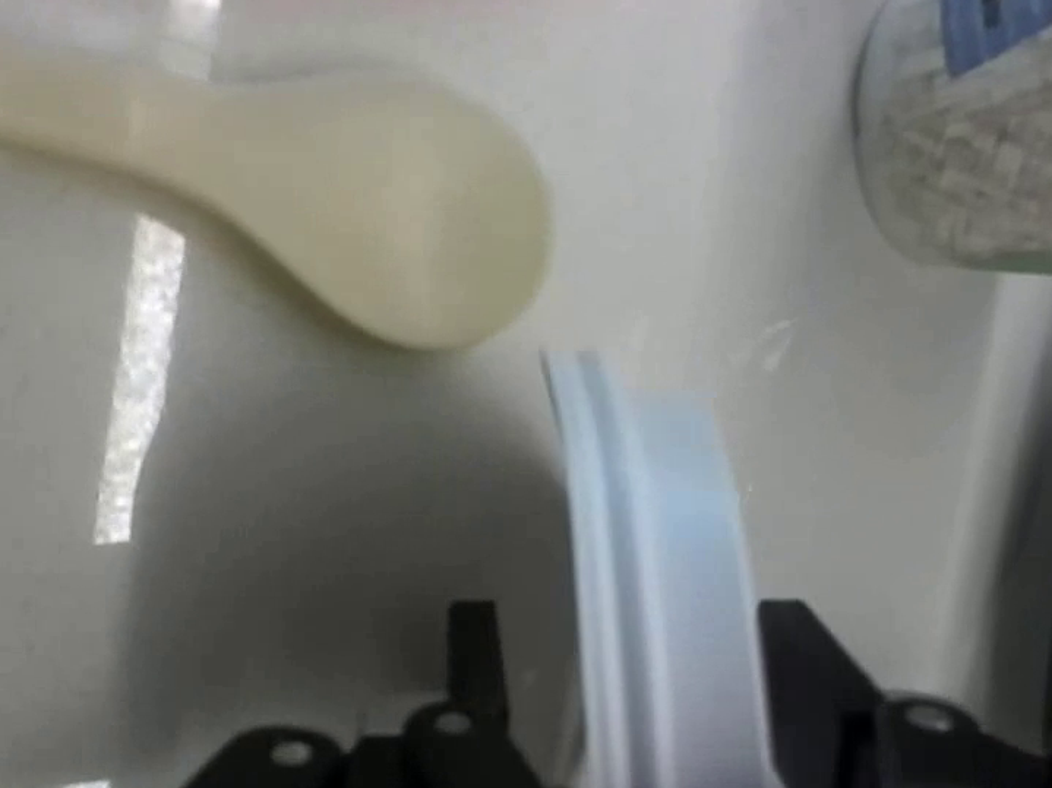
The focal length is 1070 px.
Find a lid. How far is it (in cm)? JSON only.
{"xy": [673, 614], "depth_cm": 14.5}
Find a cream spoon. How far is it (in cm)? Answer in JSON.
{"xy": [413, 206], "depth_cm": 14.8}
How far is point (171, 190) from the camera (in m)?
0.136
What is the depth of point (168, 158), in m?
0.131
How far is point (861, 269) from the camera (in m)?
0.218
